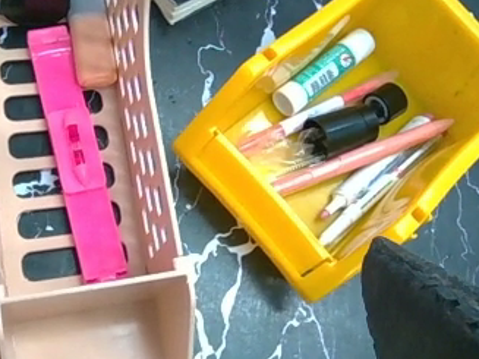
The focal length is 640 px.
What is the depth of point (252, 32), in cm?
43.1
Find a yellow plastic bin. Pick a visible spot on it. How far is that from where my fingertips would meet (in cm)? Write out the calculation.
Where the fingertips would meet: pixel (170, 247), depth ≈ 14.9 cm
Yellow plastic bin: pixel (465, 81), depth ≈ 39.4 cm
Ahead = object depth - fingertip depth = 39.4 - 14.9 = 24.5 cm
Right of the fingertips ≈ 18.0 cm
Down from the fingertips ≈ -7.4 cm
Total distance = sqrt(ahead^2 + right^2 + down^2) = sqrt(24.5^2 + 18.0^2 + (-7.4)^2) = 31.3 cm
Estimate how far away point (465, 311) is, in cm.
9.6
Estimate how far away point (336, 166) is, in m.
0.389
